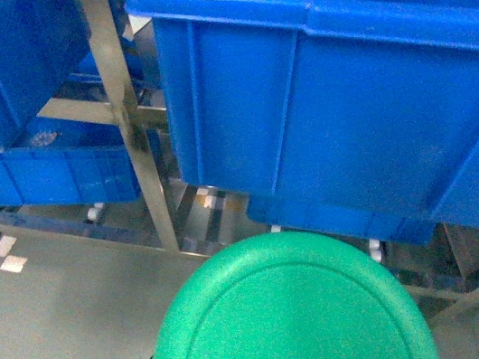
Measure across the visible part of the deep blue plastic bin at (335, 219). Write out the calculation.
True span ≈ 41.4 cm
Edges: (248, 206), (432, 234)
Span in pixels = √((432 − 248)² + (234 − 206)²) = 186 px
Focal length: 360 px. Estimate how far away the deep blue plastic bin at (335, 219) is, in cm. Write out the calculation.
Distance from the camera = focal length × true span / span in pixels = 360 × 41.4 / 186 = 80.1 cm
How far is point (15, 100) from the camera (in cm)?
37.8
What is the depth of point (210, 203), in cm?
120.2
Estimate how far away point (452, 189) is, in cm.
28.8
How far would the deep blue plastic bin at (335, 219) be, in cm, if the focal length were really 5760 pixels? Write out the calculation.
Distance from the camera = focal length × true span / span in pixels = 5760 × 41.4 / 186 = 1282.1 cm
